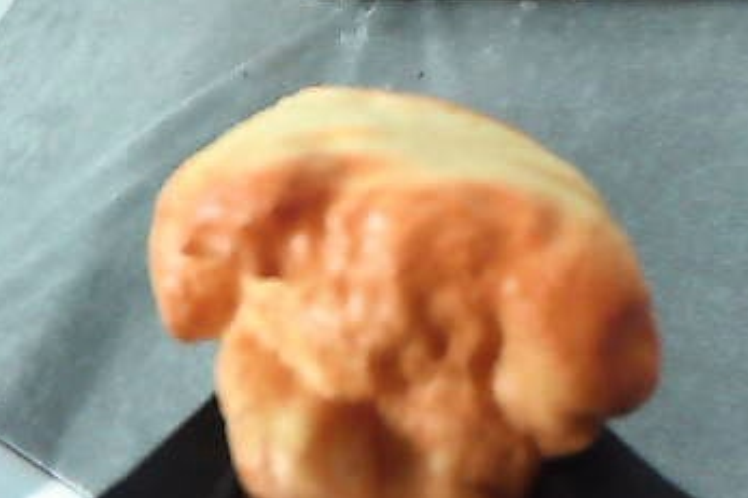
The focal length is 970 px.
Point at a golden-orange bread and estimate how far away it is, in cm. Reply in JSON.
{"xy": [423, 298], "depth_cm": 7.9}
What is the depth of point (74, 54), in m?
0.785
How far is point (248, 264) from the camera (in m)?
0.083
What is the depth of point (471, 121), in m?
0.101
